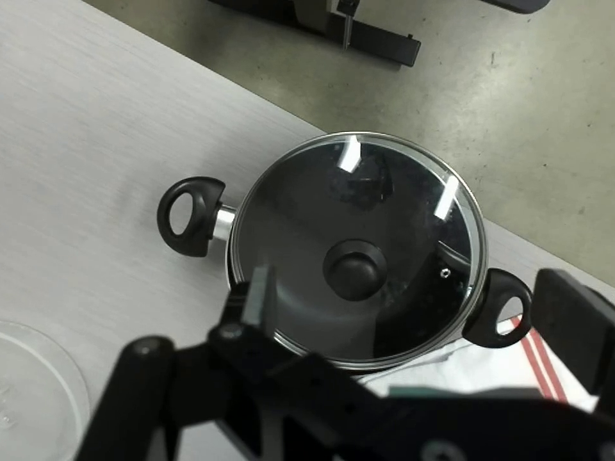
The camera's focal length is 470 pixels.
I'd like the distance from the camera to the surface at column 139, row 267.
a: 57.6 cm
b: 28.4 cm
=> a
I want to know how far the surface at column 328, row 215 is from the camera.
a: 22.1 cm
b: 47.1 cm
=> b
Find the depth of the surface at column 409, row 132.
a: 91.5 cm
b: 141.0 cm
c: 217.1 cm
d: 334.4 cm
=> b
